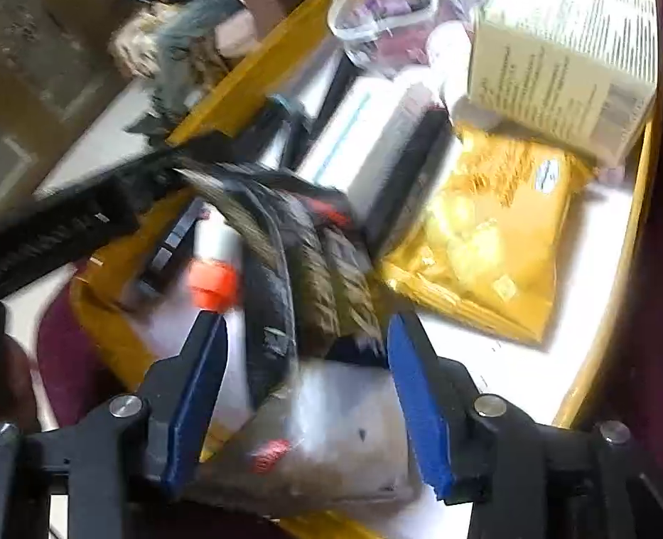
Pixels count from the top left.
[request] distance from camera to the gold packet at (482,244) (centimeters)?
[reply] around 13.6 centimeters
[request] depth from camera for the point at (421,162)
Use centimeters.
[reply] around 18.7 centimeters
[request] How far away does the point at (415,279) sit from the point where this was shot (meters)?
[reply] around 0.147 meters
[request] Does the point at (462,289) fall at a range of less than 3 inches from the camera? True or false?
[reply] false
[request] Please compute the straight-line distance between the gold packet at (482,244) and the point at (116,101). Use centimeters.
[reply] around 296.0 centimeters
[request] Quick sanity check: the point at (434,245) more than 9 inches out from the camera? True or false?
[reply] false
